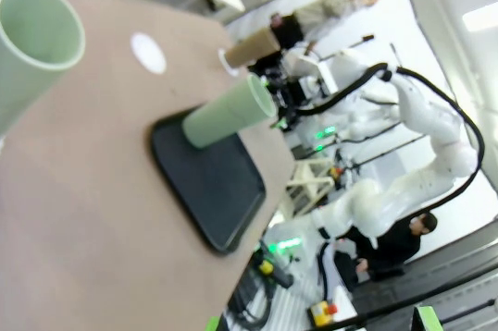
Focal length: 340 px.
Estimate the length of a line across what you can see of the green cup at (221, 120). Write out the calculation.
True span ≈ 17.6 cm
Endpoints: (190, 141), (268, 91)
Span in pixels = √((268 − 190)² + (141 − 91)²) = 93 px
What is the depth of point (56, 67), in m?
0.172
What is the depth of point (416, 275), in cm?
363.0
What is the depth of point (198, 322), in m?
0.451
